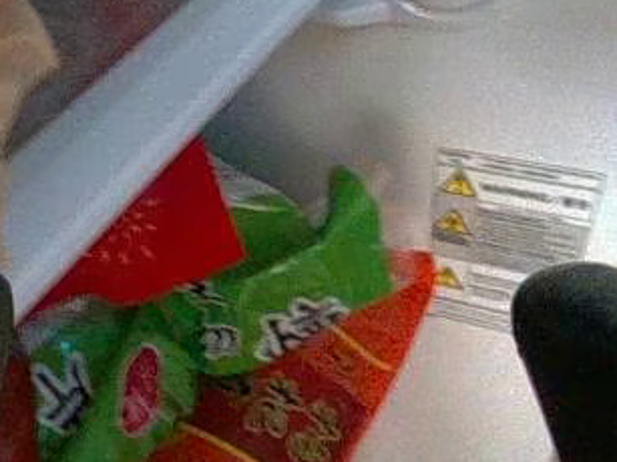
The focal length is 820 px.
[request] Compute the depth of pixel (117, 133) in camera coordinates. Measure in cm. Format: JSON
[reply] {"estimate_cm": 19.5}
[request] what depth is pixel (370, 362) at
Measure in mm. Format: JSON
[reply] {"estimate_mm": 357}
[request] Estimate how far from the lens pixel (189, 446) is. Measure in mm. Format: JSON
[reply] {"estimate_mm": 312}
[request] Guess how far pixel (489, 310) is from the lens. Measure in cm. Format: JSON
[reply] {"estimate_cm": 39.1}
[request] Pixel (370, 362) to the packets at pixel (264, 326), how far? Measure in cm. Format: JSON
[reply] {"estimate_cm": 7.3}
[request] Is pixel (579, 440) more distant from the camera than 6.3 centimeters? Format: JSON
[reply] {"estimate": true}
